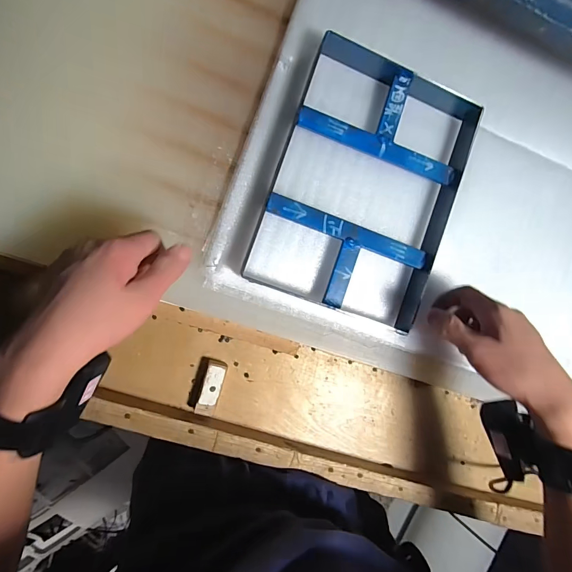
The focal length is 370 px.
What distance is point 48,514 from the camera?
740 mm

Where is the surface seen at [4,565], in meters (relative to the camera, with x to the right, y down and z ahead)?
(-0.196, 0.194, 0.255)

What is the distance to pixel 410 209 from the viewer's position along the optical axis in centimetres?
41.9

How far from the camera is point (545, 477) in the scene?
1.007 ft

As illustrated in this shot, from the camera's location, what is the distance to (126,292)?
266 mm

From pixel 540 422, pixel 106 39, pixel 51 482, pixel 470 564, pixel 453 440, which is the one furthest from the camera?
pixel 470 564

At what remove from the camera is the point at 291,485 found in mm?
387

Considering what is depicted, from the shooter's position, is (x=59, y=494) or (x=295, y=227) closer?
(x=295, y=227)

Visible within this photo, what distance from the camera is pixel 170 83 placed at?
38.7 cm

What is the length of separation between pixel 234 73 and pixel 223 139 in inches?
3.04

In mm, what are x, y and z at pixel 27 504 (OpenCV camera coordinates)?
(-189, 160, 267)

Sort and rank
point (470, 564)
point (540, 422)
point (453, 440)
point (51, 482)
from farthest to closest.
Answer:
point (470, 564) → point (51, 482) → point (453, 440) → point (540, 422)

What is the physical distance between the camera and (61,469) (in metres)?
0.728

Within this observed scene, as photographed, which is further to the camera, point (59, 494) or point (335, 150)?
point (59, 494)

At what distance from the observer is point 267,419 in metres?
0.424

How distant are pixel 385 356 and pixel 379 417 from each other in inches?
3.35

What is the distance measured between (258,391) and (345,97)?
1.128 ft

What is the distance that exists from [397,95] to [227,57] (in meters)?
0.190

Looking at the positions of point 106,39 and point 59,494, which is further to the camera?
point 59,494

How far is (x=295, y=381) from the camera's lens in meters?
0.433

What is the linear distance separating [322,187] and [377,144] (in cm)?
7.3

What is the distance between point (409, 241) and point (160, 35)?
1.135 feet

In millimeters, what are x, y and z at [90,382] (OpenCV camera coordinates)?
(-159, 78, 298)
